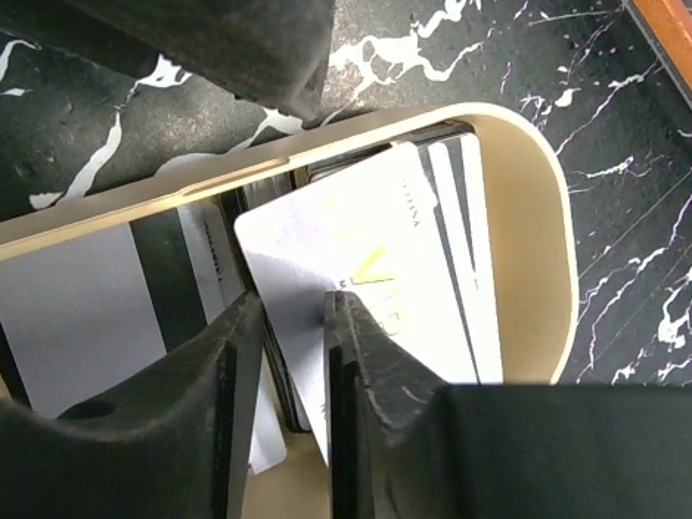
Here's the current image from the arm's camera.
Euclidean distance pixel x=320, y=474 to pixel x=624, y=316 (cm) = 16
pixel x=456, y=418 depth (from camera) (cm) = 3
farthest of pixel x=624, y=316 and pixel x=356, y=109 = pixel x=624, y=316
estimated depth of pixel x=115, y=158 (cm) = 15
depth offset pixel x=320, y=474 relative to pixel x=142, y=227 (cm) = 3
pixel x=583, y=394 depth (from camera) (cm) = 3
